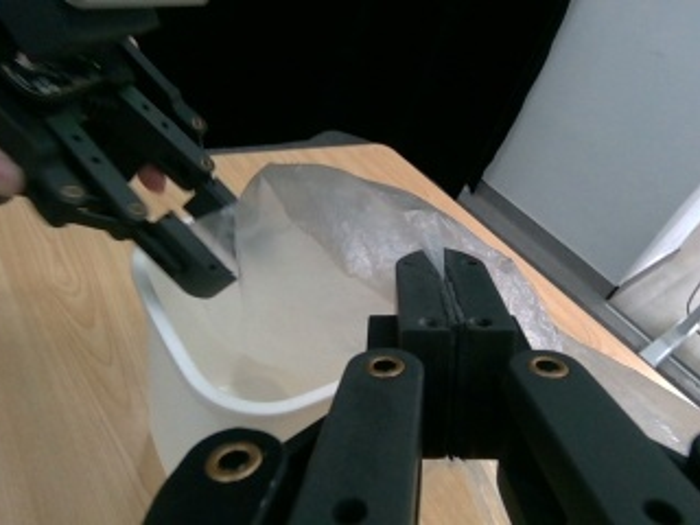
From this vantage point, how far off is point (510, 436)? 3 in.
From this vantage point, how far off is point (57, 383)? 13 in.
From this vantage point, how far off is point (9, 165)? 7 in.
